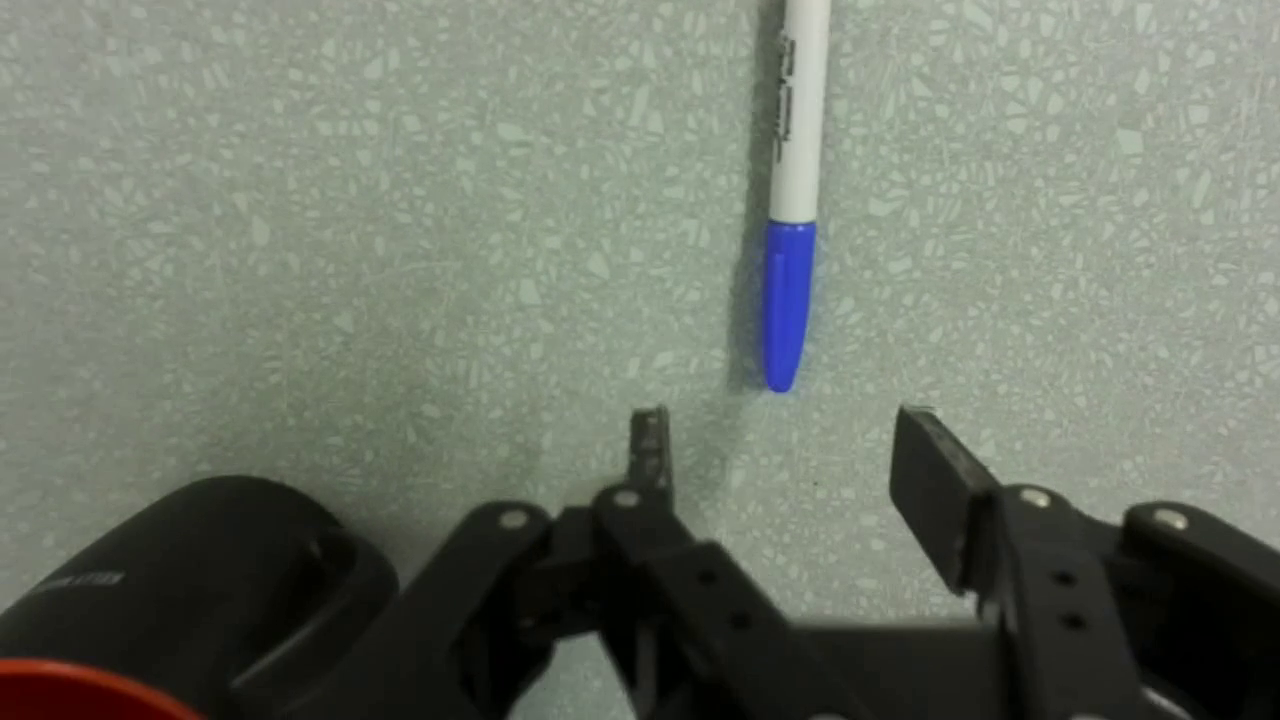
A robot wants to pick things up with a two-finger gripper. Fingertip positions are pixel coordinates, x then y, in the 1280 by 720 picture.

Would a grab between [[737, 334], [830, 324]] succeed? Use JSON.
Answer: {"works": true}

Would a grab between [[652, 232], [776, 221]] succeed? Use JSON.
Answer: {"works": false, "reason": "finger_hits_object"}

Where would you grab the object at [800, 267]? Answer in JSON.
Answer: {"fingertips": [[723, 284], [846, 284]]}

